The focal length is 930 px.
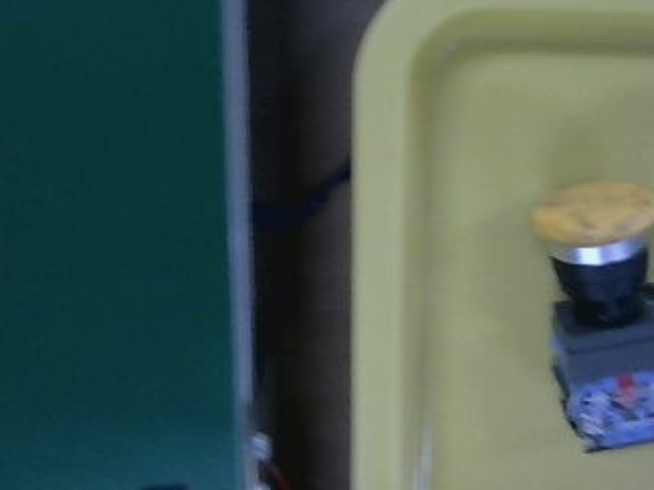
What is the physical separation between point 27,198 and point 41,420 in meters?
0.058

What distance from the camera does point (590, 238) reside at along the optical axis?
10.24 inches

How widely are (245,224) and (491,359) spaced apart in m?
0.115

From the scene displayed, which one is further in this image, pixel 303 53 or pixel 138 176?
pixel 303 53

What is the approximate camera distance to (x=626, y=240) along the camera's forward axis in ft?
0.854

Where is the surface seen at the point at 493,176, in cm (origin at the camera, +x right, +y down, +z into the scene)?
(5.2, -2.2, 29.1)

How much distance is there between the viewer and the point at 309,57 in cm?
28.5

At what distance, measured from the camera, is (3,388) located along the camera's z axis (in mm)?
246

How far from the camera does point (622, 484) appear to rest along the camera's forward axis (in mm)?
320

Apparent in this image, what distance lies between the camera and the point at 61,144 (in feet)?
0.741

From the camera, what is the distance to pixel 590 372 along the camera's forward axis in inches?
11.01

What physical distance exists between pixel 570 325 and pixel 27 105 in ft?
0.545

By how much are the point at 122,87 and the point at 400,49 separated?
7.7 centimetres

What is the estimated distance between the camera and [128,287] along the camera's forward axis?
236mm

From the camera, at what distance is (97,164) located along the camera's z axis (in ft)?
0.744

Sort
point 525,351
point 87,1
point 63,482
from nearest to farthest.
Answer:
point 87,1 → point 63,482 → point 525,351

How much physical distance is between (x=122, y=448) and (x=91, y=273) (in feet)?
0.155

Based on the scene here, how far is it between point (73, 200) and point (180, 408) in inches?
2.32

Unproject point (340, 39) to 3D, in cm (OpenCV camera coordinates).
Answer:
(0.4, -6.3, 28.3)

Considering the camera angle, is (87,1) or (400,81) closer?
(87,1)

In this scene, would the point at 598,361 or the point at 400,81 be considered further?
the point at 598,361

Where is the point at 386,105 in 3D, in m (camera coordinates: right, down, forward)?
(0.017, -0.039, 0.258)

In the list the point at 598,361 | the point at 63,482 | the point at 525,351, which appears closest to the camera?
the point at 63,482
